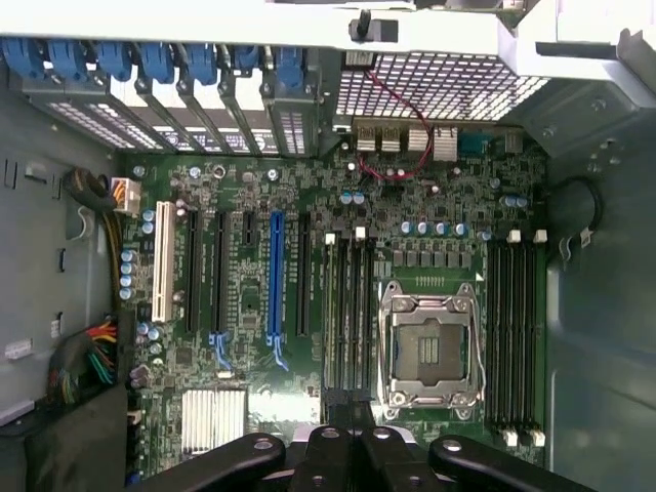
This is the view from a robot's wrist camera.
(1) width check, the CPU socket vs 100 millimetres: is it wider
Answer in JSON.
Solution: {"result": false}
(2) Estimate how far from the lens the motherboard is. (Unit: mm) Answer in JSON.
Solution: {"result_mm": 303}
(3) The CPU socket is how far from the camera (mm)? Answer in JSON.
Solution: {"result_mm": 302}
